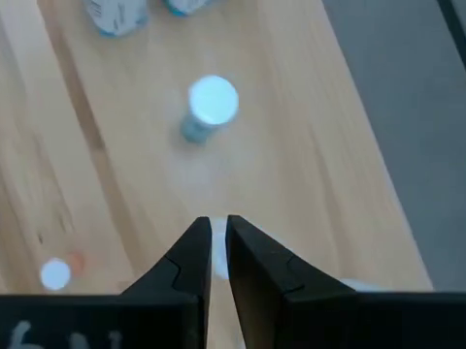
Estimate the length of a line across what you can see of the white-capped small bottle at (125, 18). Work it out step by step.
Real size ~ 3.7 cm
Opposite edges: (91, 18), (147, 18)
Size in the image = 147 - 91 = 56 px
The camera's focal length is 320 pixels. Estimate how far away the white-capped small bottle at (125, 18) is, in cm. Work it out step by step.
Distance = focal length * real size / size in the image = 320 * 3.7 / 56 = 21.1 cm
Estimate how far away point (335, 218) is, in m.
0.236
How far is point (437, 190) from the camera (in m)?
1.282
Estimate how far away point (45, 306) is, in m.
0.036
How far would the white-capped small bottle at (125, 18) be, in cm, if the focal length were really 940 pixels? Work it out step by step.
Distance = focal length * real size / size in the image = 940 * 3.7 / 56 = 62.1 cm
